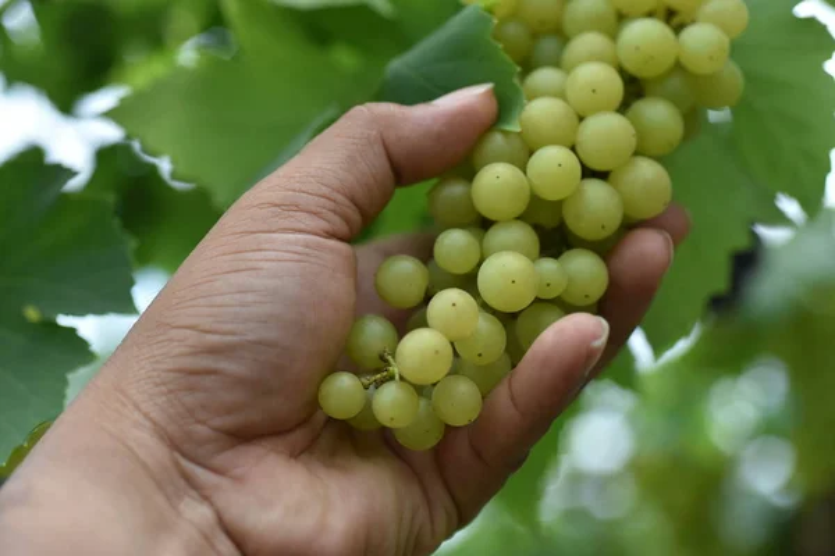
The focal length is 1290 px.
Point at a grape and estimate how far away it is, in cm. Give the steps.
Position in the image: (642, 188)
Edge pixels: (628, 161), (657, 214)
Apparent size = √((657 - 628)² + (214 - 161)²) = 60 px
True size ≈ 1.4 cm
Distance = focal length · true size / apparent size = 1290 · 1.4 / 60 = 30.1 cm
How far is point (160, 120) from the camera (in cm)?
34.5
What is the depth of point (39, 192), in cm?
32.3
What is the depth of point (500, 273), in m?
0.28
